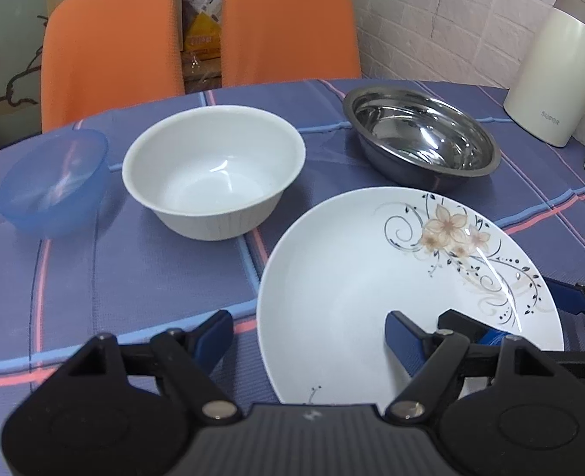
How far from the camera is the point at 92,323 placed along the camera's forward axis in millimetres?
156

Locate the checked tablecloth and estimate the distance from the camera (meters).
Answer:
(111, 278), 0.176 meters

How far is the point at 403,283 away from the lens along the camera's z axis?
18.8cm

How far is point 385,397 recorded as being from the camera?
143 millimetres

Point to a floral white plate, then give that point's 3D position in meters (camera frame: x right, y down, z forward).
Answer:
[348,278], at (0.033, 0.024, 0.184)

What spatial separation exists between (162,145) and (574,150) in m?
0.586

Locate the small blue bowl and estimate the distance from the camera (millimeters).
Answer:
(53, 182), 227 millimeters

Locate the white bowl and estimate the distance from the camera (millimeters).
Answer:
(213,171), 233 millimeters

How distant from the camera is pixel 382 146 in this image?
0.690 feet

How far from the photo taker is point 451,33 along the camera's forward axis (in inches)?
22.88

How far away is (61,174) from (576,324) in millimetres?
452

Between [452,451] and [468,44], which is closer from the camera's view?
[452,451]

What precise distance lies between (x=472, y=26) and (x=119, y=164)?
0.734m

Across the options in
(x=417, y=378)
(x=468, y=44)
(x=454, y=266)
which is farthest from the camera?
(x=468, y=44)

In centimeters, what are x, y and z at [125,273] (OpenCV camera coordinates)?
(-10.4, 2.2, 18.0)

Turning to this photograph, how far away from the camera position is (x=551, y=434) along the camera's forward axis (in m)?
0.039

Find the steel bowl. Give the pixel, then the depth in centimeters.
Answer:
(421,136), 27.3 centimeters

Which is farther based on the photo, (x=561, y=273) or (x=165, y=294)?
(x=561, y=273)

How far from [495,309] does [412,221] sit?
0.270ft

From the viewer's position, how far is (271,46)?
2.245 feet

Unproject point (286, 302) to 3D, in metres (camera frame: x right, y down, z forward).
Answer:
(-0.003, 0.031, 0.153)

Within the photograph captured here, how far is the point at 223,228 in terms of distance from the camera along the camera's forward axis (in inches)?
6.98
